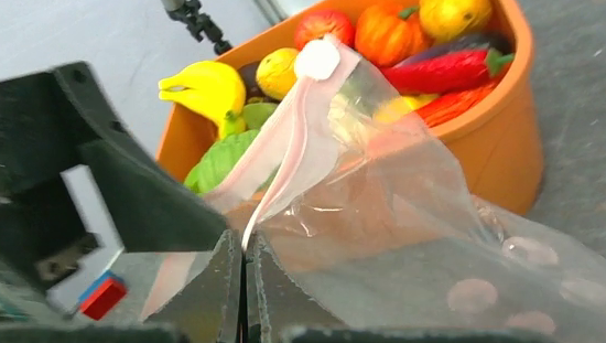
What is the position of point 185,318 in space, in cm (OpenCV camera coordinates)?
(-2.0, 2.5, 7.8)

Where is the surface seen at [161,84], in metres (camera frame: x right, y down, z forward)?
(-0.177, -0.108, 0.581)

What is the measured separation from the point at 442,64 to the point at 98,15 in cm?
59.6

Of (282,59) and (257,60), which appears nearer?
(282,59)

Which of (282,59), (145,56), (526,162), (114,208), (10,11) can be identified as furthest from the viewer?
(145,56)

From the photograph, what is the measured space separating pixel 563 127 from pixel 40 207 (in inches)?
18.75

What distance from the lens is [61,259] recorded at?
0.717 feet

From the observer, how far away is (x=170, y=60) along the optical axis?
86.9cm

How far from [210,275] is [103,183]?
0.466 ft

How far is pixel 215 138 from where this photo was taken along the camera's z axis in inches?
24.69

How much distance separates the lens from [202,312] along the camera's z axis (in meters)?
0.081

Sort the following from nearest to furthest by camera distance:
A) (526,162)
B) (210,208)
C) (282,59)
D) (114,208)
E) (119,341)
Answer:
(119,341) → (210,208) → (114,208) → (526,162) → (282,59)

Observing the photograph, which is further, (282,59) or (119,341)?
(282,59)

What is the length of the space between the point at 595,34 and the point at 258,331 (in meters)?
0.600

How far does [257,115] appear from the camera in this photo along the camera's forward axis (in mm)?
519

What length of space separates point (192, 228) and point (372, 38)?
36.7 cm

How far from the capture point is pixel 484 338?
3.5 cm

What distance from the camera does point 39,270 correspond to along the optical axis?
0.204 m

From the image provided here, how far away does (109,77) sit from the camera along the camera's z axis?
79.2 centimetres

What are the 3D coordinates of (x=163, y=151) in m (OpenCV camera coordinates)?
(-0.162, -0.023, 0.540)

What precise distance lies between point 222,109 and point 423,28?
8.58 inches

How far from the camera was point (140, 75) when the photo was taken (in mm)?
833

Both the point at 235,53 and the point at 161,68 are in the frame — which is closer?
the point at 235,53
